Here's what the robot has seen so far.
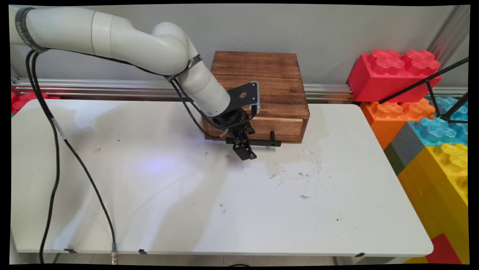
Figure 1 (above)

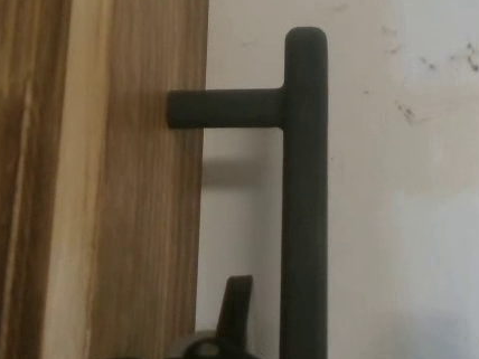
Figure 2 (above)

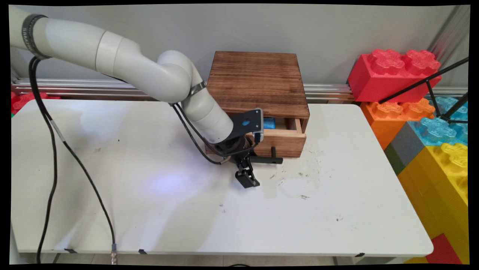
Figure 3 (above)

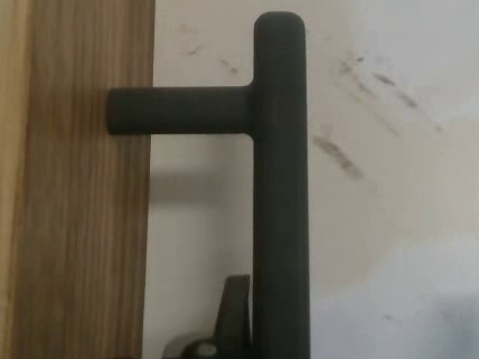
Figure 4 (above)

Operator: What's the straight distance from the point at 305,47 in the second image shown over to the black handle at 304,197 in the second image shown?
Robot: Around 5.2 centimetres.
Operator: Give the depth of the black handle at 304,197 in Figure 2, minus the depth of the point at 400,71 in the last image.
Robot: -4.2 centimetres.
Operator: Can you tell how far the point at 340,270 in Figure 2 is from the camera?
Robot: Around 27.8 centimetres.
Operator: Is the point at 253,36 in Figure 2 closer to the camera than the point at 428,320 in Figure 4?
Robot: No.
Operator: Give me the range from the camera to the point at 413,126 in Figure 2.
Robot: Around 28.6 centimetres.
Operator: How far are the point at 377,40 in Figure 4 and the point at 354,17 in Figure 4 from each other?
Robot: Around 1.3 centimetres.
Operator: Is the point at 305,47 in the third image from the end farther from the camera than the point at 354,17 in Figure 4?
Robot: No.
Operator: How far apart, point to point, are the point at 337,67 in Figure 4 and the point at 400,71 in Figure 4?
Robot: Around 2.4 centimetres.
